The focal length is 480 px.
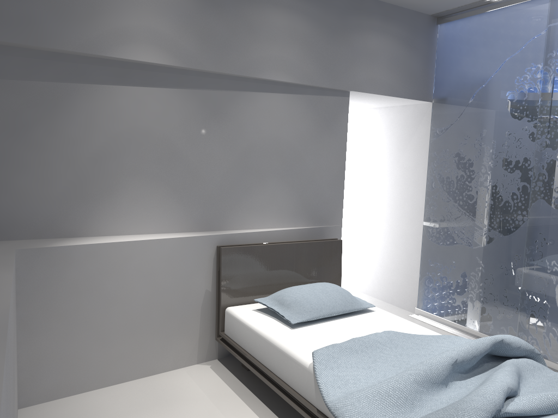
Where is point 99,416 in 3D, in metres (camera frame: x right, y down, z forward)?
(-0.98, 1.13, 2.64)

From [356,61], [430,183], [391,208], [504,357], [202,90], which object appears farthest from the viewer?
[391,208]

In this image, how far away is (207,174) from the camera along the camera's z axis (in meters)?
3.38

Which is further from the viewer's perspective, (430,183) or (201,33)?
(430,183)

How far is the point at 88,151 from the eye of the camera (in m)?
2.96

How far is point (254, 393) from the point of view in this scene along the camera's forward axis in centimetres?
297

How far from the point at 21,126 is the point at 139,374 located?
5.48 feet

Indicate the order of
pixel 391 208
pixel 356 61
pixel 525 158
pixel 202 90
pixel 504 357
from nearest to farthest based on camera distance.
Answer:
pixel 504 357, pixel 202 90, pixel 525 158, pixel 356 61, pixel 391 208

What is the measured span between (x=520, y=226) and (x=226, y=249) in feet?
7.33

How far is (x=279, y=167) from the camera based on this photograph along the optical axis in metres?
3.67

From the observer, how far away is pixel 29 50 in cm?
274

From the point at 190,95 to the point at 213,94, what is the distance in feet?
0.55

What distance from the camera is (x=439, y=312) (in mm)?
4362

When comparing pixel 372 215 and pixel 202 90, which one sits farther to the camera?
pixel 372 215

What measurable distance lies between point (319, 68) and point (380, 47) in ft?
2.18

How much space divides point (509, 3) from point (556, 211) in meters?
1.64

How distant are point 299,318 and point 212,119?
4.83 feet

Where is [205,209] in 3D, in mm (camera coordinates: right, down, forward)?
(-516, 2, 3400)

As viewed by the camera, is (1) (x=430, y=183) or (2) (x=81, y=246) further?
(1) (x=430, y=183)

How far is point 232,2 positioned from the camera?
3.26m

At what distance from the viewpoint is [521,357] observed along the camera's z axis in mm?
2481

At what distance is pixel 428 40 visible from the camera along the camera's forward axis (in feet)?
14.1

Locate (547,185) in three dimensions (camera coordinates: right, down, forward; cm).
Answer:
(193, -17, 347)
